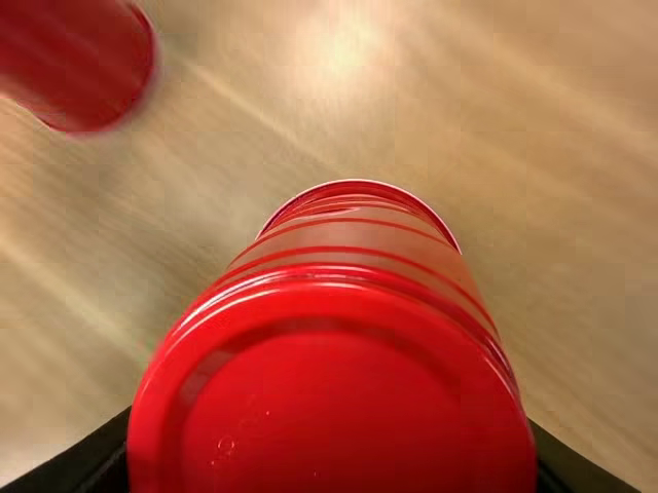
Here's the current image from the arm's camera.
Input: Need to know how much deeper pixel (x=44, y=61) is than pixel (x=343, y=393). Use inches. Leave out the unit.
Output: 5.1
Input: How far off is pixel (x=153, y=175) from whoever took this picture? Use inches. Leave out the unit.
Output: 9.8
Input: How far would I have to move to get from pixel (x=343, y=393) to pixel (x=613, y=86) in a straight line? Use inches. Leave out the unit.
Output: 10.0
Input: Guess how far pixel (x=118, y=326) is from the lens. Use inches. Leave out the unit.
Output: 9.8
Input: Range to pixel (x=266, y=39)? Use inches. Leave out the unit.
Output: 9.5
